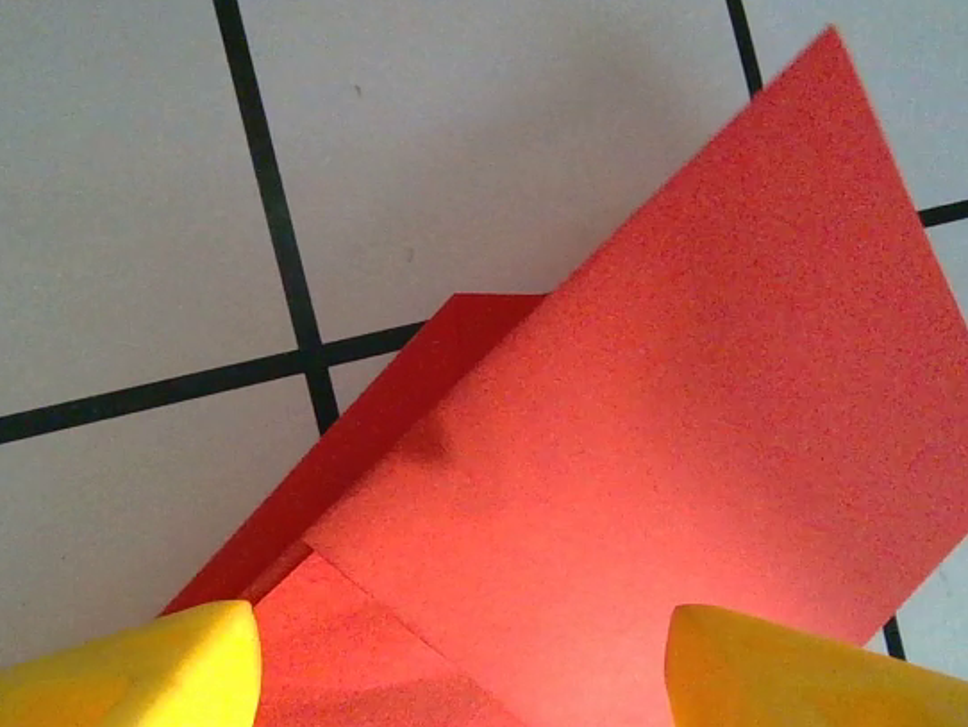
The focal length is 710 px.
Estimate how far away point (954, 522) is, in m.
0.134
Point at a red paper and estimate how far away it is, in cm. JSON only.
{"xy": [745, 417], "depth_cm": 11.3}
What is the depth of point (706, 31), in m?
0.141
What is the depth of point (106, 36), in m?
0.112
